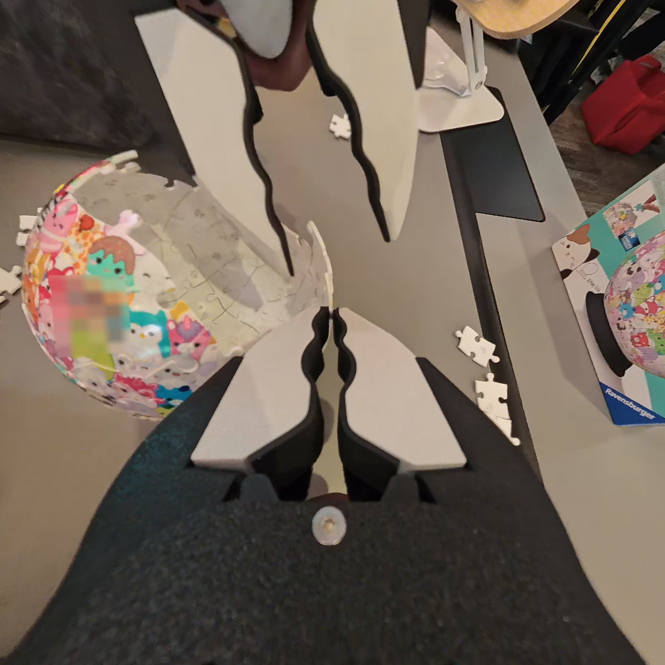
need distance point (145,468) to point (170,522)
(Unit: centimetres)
1.5
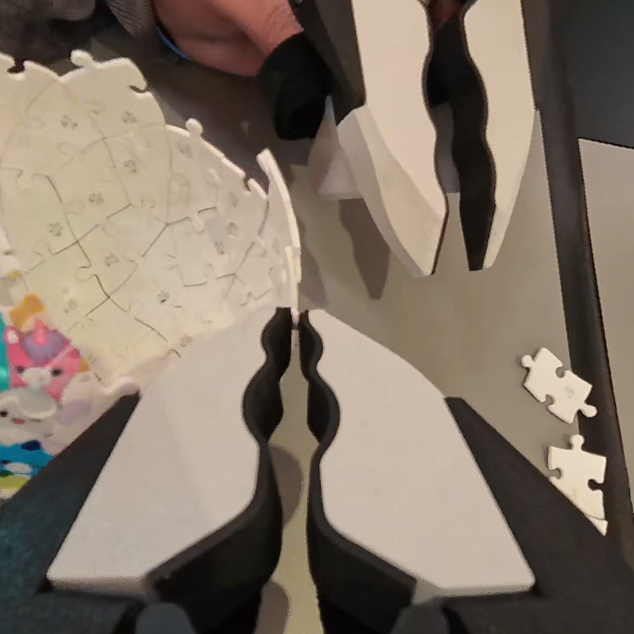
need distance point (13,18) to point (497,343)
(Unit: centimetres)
27.3
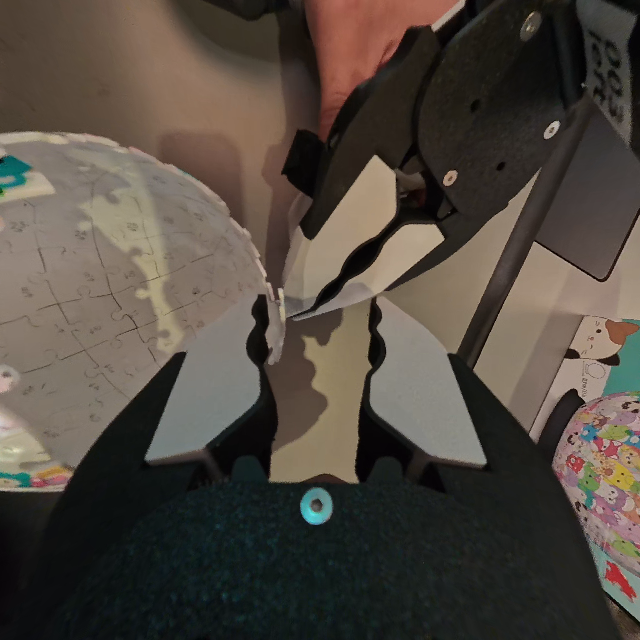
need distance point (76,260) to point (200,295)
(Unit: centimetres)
6.3
